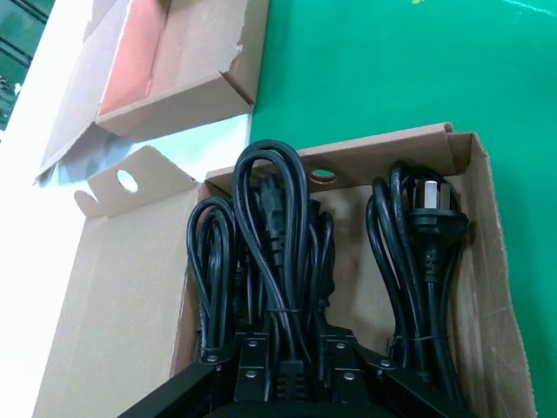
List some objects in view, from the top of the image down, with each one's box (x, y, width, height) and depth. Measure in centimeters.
- cardboard box: [40, 0, 228, 173], 44.2 cm
- cardboard box: [34, 124, 502, 294], 28.7 cm

